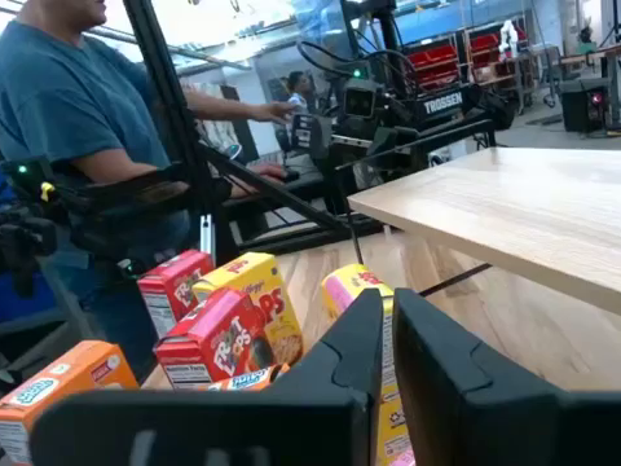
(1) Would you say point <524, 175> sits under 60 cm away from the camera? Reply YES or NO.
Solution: YES.
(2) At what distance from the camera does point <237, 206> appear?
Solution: 91.1 cm.
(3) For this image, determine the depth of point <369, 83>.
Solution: 62.1 cm.
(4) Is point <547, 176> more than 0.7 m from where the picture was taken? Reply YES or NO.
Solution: NO.
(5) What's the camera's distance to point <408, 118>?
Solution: 68.2 cm.
